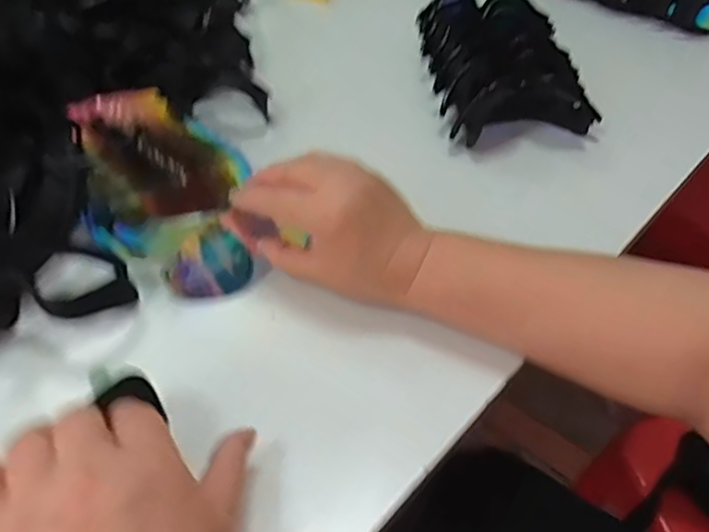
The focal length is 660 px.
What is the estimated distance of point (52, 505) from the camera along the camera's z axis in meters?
0.29

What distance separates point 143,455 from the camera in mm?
307

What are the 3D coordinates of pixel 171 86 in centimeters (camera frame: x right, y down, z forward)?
(-15.9, -16.0, 59.4)

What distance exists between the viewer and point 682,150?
0.96 metres

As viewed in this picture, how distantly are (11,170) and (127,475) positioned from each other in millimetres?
284

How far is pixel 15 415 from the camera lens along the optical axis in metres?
0.41

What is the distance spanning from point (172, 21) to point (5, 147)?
0.28 m

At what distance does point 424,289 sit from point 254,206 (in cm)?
12.7

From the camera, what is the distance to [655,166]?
3.238 feet

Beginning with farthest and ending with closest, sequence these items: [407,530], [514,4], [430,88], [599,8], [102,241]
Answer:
[599,8] > [514,4] > [430,88] > [407,530] > [102,241]

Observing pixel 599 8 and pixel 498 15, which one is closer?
pixel 498 15

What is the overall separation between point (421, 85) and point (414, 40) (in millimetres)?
75

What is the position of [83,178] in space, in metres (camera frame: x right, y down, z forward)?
(-0.200, -0.066, 0.514)

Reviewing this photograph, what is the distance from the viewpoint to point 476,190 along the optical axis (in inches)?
23.86

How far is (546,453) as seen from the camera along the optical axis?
118.1cm

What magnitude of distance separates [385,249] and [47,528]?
0.23 metres

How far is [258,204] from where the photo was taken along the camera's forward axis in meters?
0.44

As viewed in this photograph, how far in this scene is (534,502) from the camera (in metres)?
0.55

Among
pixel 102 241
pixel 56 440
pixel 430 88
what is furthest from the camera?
pixel 430 88

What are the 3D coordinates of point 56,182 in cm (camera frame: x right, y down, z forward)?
(-20.8, -6.0, 48.8)

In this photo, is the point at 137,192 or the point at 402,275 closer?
the point at 402,275

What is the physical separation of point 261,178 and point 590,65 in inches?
25.21
